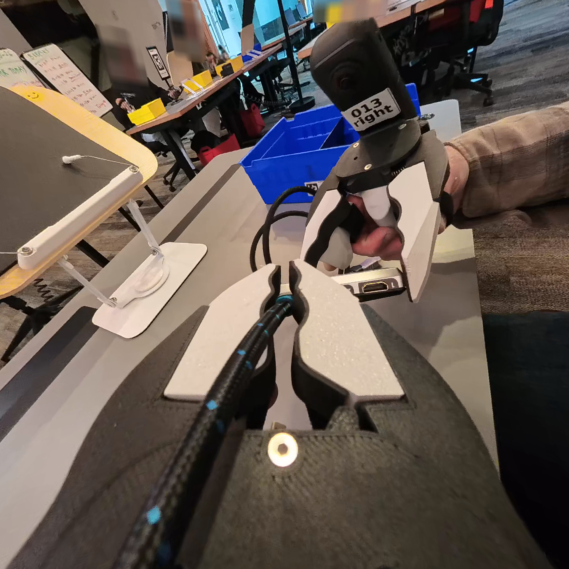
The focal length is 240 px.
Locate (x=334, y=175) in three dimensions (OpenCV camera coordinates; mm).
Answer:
(48, -104, 229)

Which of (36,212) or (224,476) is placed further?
(36,212)

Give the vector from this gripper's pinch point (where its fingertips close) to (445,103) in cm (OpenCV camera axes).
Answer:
(38.5, -42.2, 42.8)

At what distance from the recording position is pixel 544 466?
0.648ft

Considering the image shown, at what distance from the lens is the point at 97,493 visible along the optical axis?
4.6 cm

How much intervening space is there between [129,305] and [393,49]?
8.649 feet

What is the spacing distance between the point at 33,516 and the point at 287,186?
56.6cm

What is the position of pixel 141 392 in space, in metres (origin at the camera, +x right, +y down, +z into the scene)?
(-0.038, 0.029, 0.064)

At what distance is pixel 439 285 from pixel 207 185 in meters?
0.69

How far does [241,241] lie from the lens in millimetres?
476

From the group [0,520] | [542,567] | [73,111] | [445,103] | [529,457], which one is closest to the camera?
[542,567]

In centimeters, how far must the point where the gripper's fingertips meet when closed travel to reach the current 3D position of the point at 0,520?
44.5

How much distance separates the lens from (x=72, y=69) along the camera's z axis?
1.29 meters

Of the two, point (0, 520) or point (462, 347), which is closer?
point (462, 347)

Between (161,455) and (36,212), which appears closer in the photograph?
(161,455)

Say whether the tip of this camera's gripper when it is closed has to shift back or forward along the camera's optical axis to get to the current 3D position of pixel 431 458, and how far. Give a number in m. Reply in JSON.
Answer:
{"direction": "back", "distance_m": 0.092}

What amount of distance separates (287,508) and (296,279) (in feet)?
0.27

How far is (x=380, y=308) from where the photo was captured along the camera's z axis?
0.935ft

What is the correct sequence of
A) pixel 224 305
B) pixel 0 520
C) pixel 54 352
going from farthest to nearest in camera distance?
pixel 54 352 > pixel 0 520 > pixel 224 305

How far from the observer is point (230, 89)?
8.213 ft

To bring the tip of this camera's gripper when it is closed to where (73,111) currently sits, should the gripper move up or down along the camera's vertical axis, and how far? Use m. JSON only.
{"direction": "up", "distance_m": 0.283}

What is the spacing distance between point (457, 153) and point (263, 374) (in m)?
0.28

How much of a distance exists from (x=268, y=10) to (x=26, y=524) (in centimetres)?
698.2

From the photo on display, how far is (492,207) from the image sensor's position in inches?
9.75

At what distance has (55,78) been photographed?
3.973 ft

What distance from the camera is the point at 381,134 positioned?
207 mm

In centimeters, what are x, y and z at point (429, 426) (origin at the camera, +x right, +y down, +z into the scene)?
(3.4, 3.4, 5.6)
